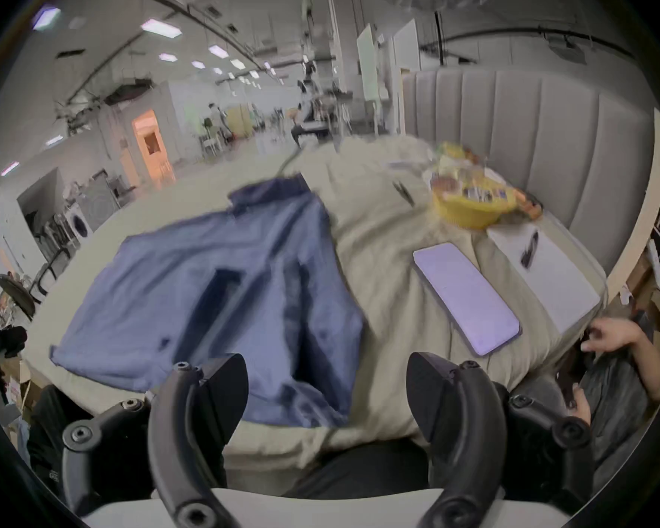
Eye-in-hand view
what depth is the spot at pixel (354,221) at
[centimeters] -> 37.1
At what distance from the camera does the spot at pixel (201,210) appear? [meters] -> 0.523
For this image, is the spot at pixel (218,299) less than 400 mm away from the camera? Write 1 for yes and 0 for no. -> 1
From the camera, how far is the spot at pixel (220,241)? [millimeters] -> 384
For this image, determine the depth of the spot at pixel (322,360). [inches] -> 7.6
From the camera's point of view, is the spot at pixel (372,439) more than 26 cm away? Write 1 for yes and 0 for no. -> 0
